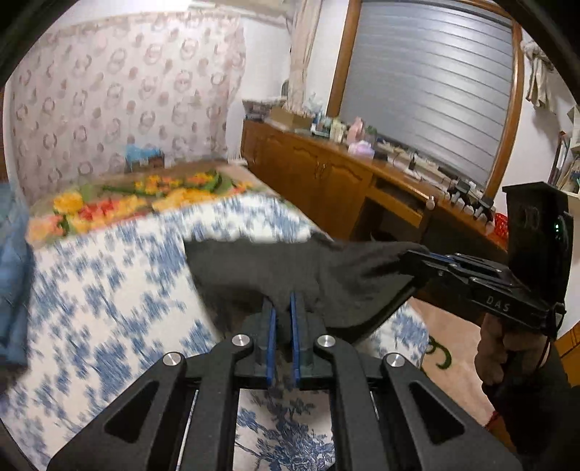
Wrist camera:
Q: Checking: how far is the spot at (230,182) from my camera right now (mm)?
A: 1252 millimeters
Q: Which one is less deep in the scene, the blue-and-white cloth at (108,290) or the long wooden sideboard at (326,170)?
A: the blue-and-white cloth
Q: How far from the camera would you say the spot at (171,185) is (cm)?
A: 110.1 centimeters
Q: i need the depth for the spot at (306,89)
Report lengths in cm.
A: 181.4 centimeters
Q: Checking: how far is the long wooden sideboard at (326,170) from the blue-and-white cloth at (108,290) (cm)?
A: 147.4 centimeters
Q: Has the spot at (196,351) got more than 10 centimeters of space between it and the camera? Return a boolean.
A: true
